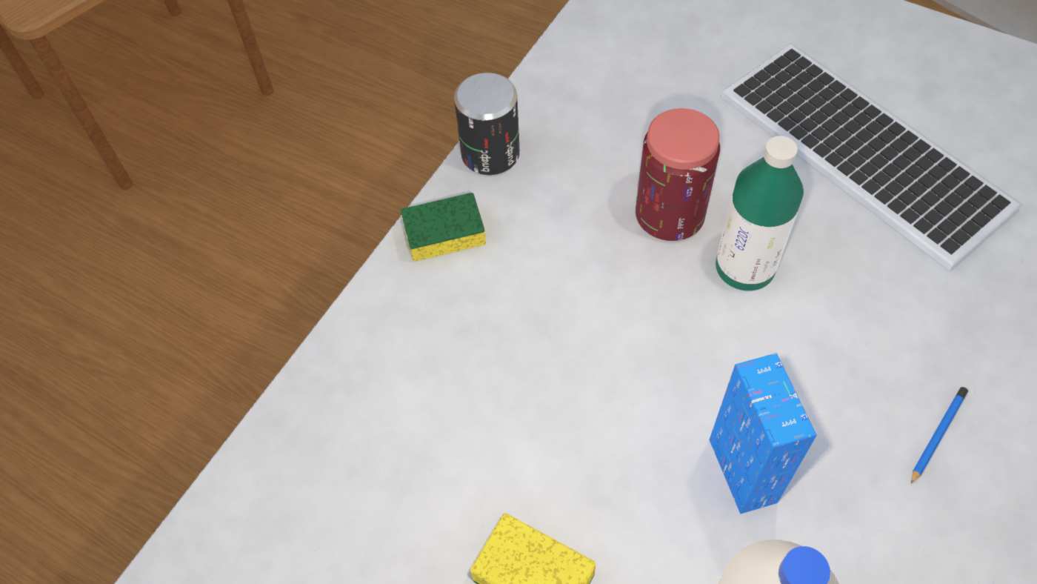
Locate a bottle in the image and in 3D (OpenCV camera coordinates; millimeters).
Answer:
(760,218), at (247, -75, 981)

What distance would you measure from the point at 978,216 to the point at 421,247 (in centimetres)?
65.1

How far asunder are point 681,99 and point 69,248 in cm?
137.4

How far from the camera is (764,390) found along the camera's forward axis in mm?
841

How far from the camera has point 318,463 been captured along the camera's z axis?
1001 millimetres

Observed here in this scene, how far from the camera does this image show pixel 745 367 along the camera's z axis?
33.61 inches

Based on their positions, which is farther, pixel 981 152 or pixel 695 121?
pixel 981 152

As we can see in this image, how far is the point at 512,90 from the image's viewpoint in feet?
3.681

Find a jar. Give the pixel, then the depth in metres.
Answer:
(677, 173), 1.025 metres

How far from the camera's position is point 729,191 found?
117.1 centimetres

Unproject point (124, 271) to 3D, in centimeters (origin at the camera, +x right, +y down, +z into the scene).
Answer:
(-80.4, -4.2, 195.9)

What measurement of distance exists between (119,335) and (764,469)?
143.2 centimetres

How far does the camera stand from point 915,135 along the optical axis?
1.186 m

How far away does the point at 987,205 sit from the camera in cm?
112.7

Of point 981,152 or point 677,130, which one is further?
point 981,152

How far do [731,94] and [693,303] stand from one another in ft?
1.031

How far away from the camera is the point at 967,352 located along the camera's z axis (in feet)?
3.430

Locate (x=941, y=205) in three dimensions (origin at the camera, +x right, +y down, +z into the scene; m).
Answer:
(0.498, -0.102, 1.129)

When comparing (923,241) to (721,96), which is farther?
(721,96)
